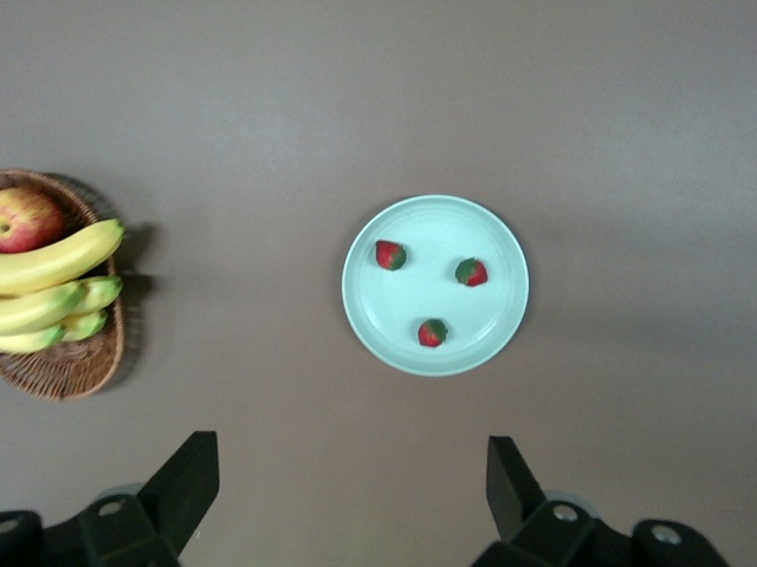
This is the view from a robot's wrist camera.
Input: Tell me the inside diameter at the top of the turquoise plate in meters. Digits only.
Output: 0.191
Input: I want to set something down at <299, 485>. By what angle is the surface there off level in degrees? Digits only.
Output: 0
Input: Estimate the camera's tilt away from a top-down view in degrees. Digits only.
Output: 14
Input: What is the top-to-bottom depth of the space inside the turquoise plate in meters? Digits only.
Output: 0.022
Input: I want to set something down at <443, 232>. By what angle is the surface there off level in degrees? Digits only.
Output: 4
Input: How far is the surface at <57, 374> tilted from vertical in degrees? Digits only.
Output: 61
